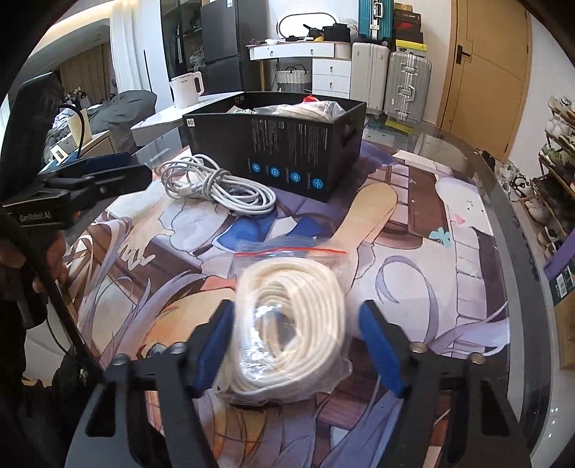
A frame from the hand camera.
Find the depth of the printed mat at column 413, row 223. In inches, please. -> 7.0 in
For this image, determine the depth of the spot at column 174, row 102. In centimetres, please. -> 98.4 cm
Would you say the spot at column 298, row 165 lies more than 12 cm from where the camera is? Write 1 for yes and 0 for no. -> 1
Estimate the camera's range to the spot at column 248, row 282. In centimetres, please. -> 12.1 cm
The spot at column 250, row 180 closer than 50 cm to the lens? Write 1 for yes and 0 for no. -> 1
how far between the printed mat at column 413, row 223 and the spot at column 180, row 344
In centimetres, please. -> 19.3 cm
